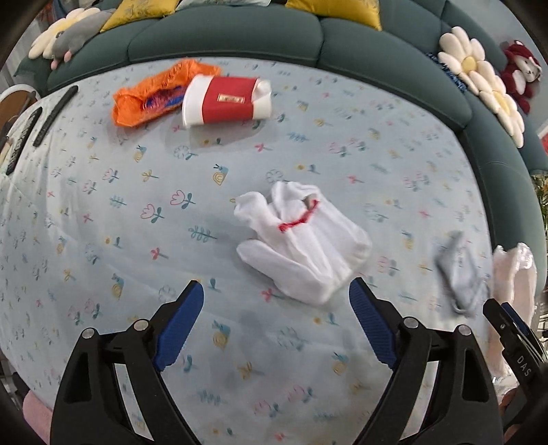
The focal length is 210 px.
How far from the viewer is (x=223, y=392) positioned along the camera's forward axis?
0.120m

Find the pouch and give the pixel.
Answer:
[459, 274]

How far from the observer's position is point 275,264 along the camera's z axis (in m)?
0.146

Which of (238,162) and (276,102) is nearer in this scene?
(238,162)

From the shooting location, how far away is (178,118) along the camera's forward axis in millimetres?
202

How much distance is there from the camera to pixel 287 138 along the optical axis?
207 mm

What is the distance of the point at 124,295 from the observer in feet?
0.443

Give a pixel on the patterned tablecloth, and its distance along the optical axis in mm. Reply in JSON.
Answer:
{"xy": [103, 223], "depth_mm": 152}

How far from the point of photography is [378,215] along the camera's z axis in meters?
0.188

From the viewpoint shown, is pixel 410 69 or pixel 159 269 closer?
pixel 159 269

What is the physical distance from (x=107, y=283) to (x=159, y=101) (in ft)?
0.713

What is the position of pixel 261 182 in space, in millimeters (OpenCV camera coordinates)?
(-11, -35, 185)

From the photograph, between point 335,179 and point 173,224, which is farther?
point 335,179

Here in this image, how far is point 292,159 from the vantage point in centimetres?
19.8

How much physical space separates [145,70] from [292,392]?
0.466 m

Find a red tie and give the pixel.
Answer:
(298, 222)

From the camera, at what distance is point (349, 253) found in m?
0.159

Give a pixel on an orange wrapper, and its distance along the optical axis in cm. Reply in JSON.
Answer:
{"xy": [154, 96], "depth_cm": 20.4}

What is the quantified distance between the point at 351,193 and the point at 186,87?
240 millimetres

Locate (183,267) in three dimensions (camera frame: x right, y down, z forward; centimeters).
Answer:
(-7.2, 3.6, 15.2)

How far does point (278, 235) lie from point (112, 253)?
0.482ft
